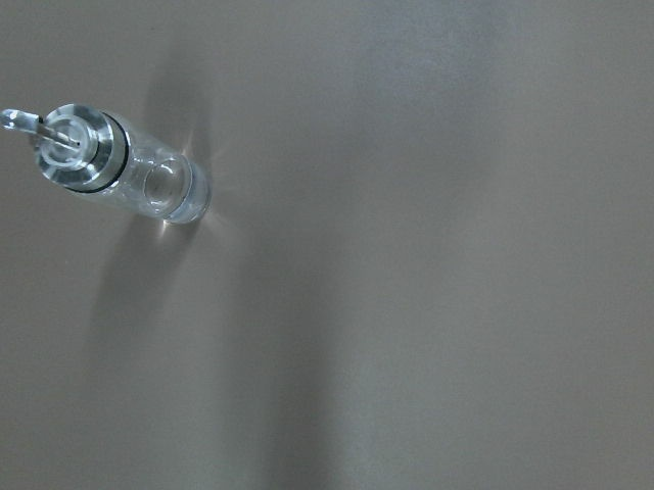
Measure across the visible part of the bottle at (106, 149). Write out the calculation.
Real span: about 5.7 cm
Edges: (92, 200), (117, 115)
Apparent span = sqrt((117 - 92)^2 + (200 - 115)^2) = 89 px
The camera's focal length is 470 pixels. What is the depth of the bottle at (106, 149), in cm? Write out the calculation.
Distance = focal length * real span / apparent span = 470 * 5.7 / 89 = 30.1 cm
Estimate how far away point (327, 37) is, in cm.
44.1
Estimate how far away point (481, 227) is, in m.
0.424
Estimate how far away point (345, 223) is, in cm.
43.2
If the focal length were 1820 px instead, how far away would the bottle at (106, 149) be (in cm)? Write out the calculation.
Distance = focal length * real span / apparent span = 1820 * 5.7 / 89 = 116.6 cm
